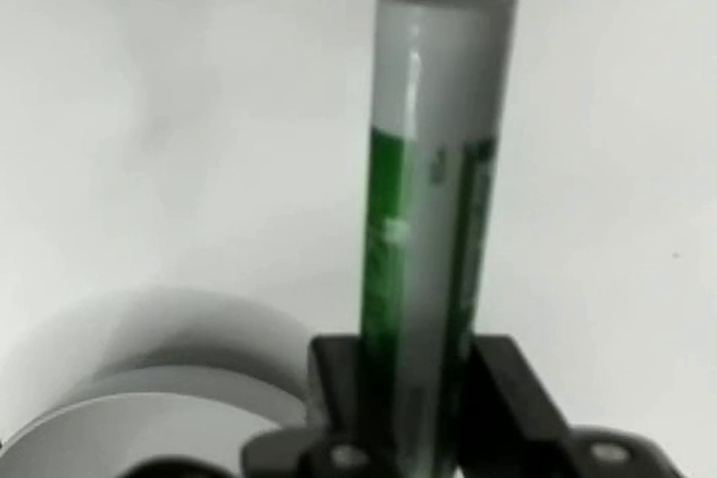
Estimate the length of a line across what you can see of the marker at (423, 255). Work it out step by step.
Actual size ≈ 1.6 cm
Endpoints: (364, 249), (482, 261)
Size in pixels = √((482 - 364)² + (261 - 249)²) = 119 px
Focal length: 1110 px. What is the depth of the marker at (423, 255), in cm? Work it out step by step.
Distance from the camera = focal length · actual size / size in pixels = 1110 · 1.6 / 119 = 14.9 cm
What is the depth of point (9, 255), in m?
0.439
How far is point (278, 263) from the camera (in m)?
0.418
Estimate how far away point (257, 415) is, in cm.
36.7
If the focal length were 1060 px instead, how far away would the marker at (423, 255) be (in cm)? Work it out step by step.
Distance from the camera = focal length · actual size / size in pixels = 1060 · 1.6 / 119 = 14.3 cm
